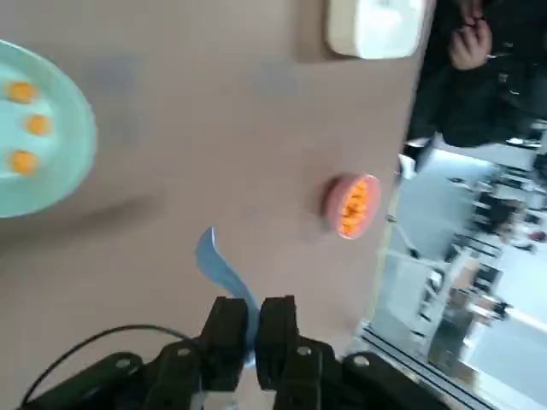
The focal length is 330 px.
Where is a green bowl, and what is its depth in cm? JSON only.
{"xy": [65, 151], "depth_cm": 27.6}
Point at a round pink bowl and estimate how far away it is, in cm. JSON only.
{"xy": [337, 198], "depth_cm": 62.1}
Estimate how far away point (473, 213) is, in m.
6.519
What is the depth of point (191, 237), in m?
0.438
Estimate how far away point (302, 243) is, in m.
0.654
